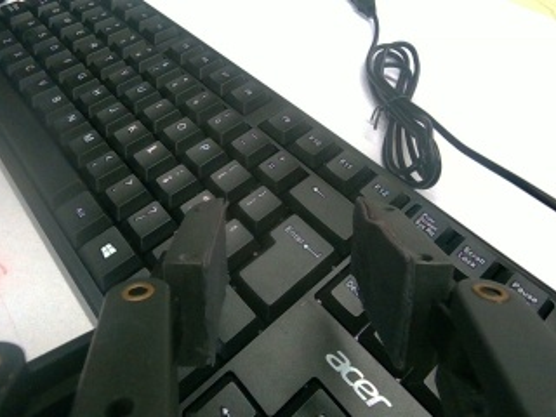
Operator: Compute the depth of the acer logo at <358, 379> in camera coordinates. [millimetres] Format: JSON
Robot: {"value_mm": 119}
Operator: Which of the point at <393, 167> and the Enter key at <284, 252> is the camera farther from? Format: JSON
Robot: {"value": "point at <393, 167>"}
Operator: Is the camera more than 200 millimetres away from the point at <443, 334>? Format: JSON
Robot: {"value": false}
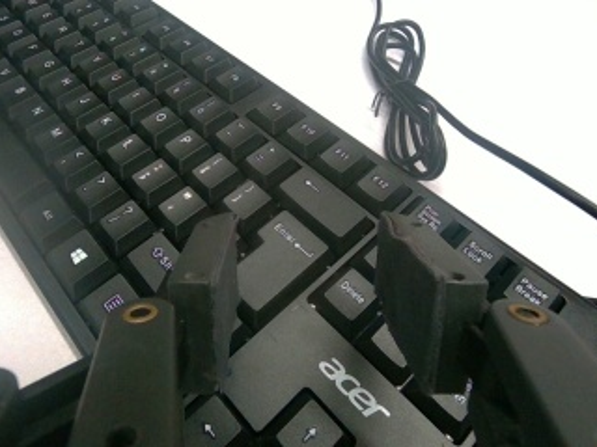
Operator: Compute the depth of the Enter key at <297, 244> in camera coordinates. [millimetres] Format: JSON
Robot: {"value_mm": 137}
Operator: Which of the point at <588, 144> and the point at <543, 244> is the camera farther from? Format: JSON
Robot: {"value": "point at <588, 144>"}
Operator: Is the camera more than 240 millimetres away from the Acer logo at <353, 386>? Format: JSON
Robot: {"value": false}
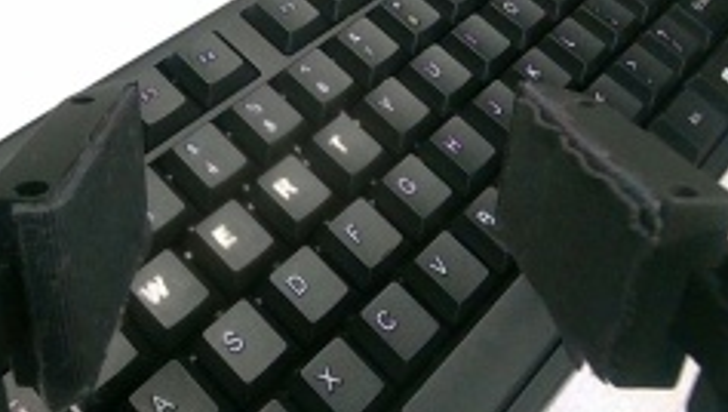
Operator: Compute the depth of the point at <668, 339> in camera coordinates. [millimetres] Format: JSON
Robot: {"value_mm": 83}
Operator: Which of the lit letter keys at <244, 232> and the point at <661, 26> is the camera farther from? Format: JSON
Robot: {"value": "point at <661, 26>"}
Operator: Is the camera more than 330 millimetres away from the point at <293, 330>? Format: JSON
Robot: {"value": false}
